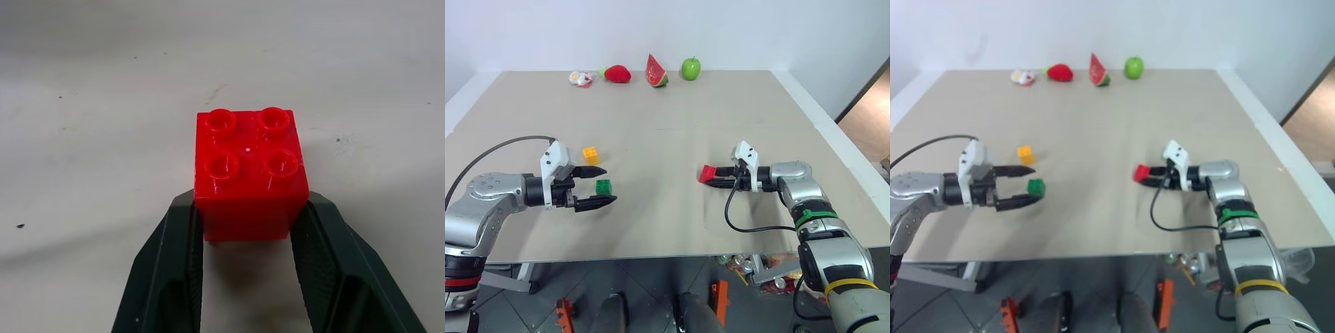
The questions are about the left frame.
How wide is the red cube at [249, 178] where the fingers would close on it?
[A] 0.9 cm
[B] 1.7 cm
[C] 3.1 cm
C
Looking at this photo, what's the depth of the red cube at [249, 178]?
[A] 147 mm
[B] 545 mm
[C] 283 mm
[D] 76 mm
D
